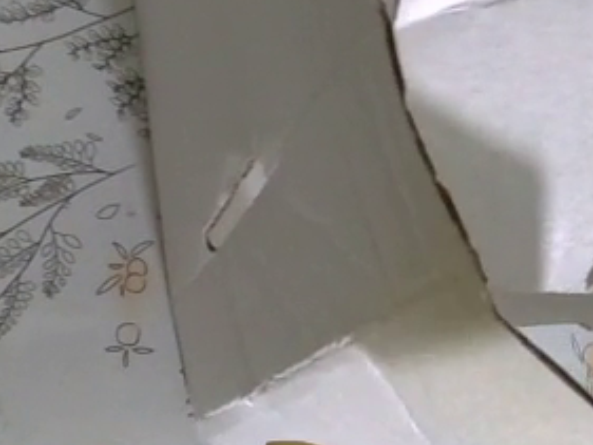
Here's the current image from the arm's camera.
**Question:** I need the actual distance from pixel column 564, row 273 to pixel column 11, row 117, not the on-screen one. Give it in m. Tell me briefly.
**Answer:** Roughly 0.142 meters in a straight line.

**Question:** Which sits further from the lens, pixel column 564, row 273 or pixel column 106, row 197? Tell me briefly.
**Answer:** pixel column 106, row 197

**Question:** closer one? pixel column 11, row 117 / pixel column 402, row 188
Tell me briefly.
**Answer:** Pixel column 402, row 188 is nearer.

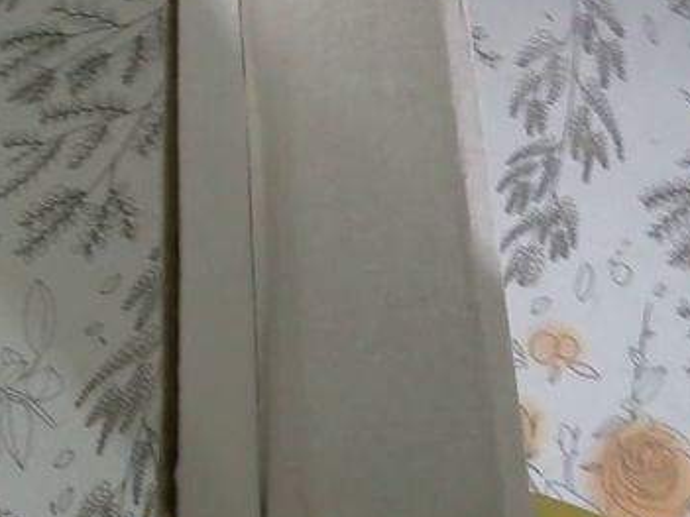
**Question:** I need the actual distance from pixel column 643, row 242 to pixel column 378, row 464, not the on-screen one. Give it in m. Tell me briefly.
**Answer:** Roughly 0.176 meters in a straight line.

**Question:** Which sits further from the lens, pixel column 260, row 83 or pixel column 685, row 476? Tell me briefly.
**Answer:** pixel column 685, row 476

**Question:** closer one? pixel column 402, row 512 / pixel column 630, row 333
Tell me briefly.
**Answer:** Pixel column 402, row 512 is nearer.

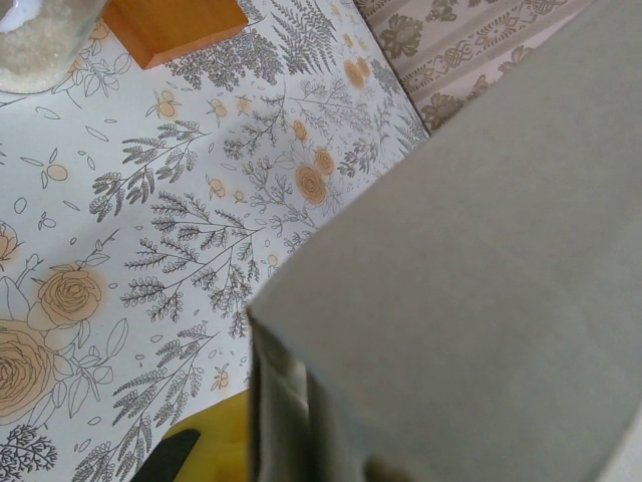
**Question:** I need the actual distance from pixel column 194, row 177 to pixel column 524, row 21, not the on-screen one. Give it in m. Tell me briefly.
**Answer:** Roughly 0.537 meters in a straight line.

**Question:** Which sits further from the lens, pixel column 524, row 21 or pixel column 47, row 21? Tell me briefly.
**Answer:** pixel column 524, row 21

**Question:** closer one? pixel column 179, row 310 / pixel column 35, row 201
Tell me briefly.
**Answer:** Pixel column 35, row 201 is nearer.

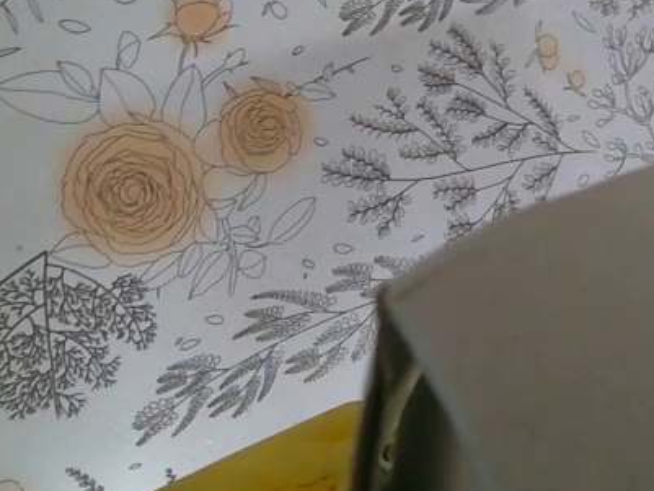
**Question:** I need the actual distance from pixel column 137, row 362 to pixel column 282, row 110, not the on-screen one. Give it in m. Tell me briefly.
**Answer:** Roughly 0.089 meters in a straight line.

**Question:** Which sits further from the lens, pixel column 188, row 224 or pixel column 625, row 123? Tell me briefly.
**Answer:** pixel column 625, row 123

